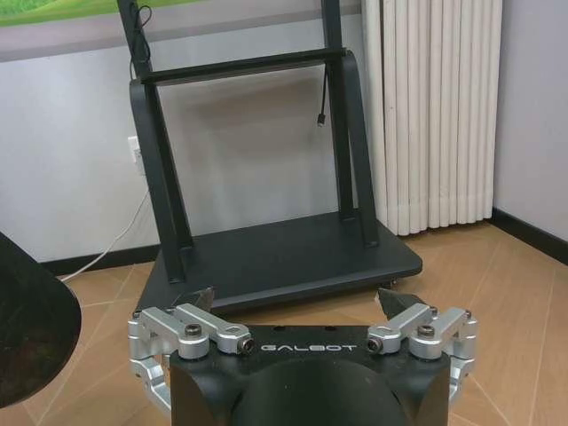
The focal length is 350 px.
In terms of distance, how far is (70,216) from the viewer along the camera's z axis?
45.98 inches

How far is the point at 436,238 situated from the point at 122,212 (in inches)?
41.29

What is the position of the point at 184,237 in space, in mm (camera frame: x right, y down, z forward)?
(-297, 67, 1078)

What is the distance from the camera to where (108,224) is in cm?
118.9

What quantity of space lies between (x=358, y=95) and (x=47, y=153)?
0.97 metres

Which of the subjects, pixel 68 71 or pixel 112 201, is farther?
pixel 112 201

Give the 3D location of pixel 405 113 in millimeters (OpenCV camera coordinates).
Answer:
(362, -297, 1001)

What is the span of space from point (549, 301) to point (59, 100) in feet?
4.64

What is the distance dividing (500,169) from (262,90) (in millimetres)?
792

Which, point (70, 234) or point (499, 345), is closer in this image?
point (499, 345)

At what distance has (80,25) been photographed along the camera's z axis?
0.98m

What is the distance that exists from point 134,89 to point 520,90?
1031 mm

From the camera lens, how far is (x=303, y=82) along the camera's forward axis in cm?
109.1

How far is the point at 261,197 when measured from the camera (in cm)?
120.6

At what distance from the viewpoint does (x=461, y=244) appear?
3.512ft

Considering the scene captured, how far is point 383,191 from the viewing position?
1.08 metres

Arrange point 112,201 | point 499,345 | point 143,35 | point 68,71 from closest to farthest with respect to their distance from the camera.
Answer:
point 499,345
point 143,35
point 68,71
point 112,201

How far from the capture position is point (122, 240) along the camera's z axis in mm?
1214

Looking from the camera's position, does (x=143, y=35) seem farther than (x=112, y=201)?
No

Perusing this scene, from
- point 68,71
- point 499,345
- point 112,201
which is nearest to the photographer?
point 499,345

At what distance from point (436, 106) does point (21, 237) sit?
4.593 ft

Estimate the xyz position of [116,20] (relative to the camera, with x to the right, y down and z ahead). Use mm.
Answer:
(-467, -559, 985)

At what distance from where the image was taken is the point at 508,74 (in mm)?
992
